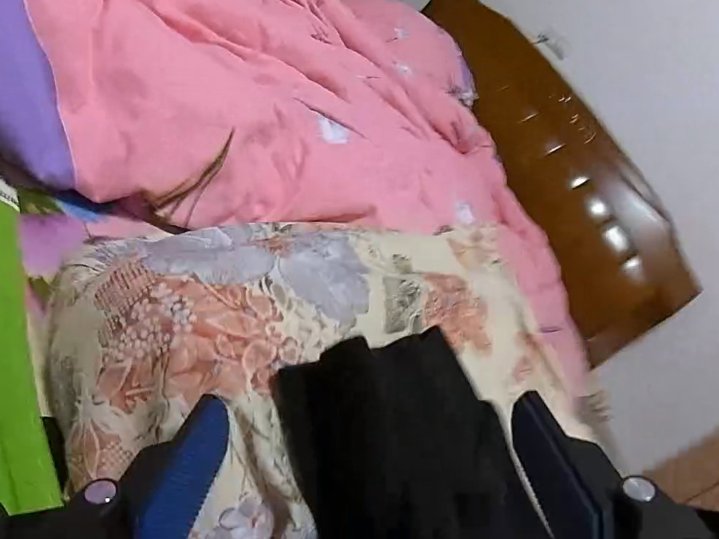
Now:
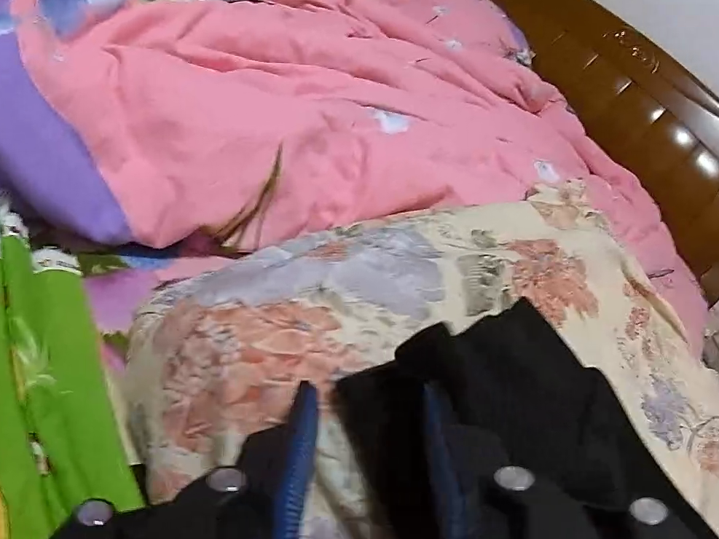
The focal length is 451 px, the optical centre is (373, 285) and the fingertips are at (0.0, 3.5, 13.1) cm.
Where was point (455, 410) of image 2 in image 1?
[372, 416]
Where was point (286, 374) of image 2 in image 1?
[234, 353]
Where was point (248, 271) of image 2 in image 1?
[194, 247]
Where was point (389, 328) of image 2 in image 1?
[321, 329]
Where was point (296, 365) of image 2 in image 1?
[243, 347]
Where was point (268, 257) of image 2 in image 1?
[210, 237]
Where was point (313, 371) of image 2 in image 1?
[257, 356]
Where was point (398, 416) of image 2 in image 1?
[317, 414]
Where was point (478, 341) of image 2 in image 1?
[400, 357]
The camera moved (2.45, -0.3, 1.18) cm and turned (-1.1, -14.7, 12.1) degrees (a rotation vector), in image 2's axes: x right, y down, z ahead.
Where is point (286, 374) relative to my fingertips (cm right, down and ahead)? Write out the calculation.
Same point in image 1: (234, 353)
Lens distortion: small
Without the rotation = (234, 353) rotated by (1.1, 14.7, -12.1) degrees = (369, 356)
Parallax in x = 369 - 286 = 83 px
Pixels from centre = 369 - 373 = -4 px
Depth = (focal length · move right - pixels from centre · move ahead) / parallax = (451 · 2.45 - (-4) · 1.18) / 83 = (1104.95 - (-4.72)) / 83 = 1109.67 / 83 = 13.4 cm
Right of the camera = (x - centre x) · depth / focal length = (286 - 373) · 13.4 / 451 = -2.6 cm
Down from the camera = (y - centre y) · depth / focal length = (374 - 285) · 13.4 / 451 = 2.6 cm
Offset = (right, down, depth) - fingertips = (-2.6, 2.6, 13.4) - (0.0, 3.5, 13.1) = (-2.6, -0.9, 0.3) cm
Between the fingers? maybe
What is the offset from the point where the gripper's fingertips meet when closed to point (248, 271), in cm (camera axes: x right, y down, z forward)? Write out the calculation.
Same point in image 1: (194, 247)
Lens distortion: too large to triangulate
Depth ≈ 18.8 cm
Right of the camera = (x - centre x) · depth / focal length = (248 - 373) · 18.8 / 451 = -5.2 cm
Down from the camera = (y - centre y) · depth / focal length = (271 - 285) · 18.8 / 451 = -0.6 cm
Offset = (right, down, depth) - fingertips = (-5.2, -0.6, 18.8) - (0.0, 3.5, 13.1) = (-5.2, -4.1, 5.7) cm
Between the fingers? no
